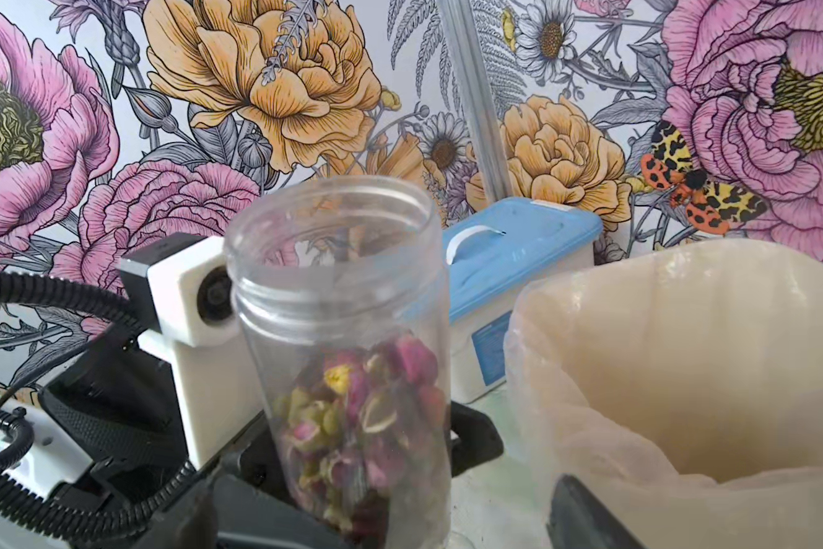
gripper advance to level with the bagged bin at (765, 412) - 8 inches
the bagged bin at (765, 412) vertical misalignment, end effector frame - 7 inches down
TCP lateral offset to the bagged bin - 12 inches right
